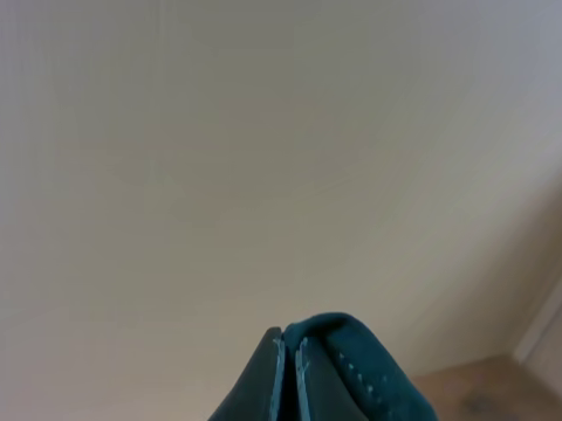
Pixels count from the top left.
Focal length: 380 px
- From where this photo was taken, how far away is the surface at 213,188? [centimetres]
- 44.4 centimetres
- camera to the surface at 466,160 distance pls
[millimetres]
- 552 millimetres
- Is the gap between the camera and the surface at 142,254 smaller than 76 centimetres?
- Yes
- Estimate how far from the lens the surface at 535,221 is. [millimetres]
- 683 millimetres
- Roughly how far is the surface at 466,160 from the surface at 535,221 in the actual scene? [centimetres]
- 25.5 centimetres
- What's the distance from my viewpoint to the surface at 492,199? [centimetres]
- 61.4 centimetres
